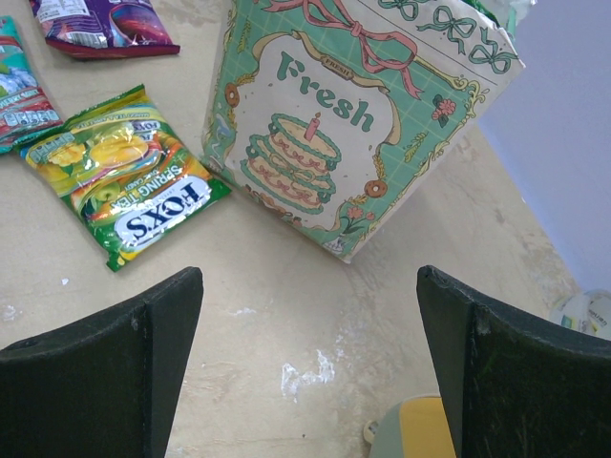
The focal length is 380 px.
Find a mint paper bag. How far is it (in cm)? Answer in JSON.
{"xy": [342, 99], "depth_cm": 28.2}
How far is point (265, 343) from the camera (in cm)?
37.4
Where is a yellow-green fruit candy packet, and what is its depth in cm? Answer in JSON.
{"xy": [115, 162], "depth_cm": 35.8}
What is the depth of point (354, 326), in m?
0.412
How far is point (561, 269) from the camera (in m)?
0.559
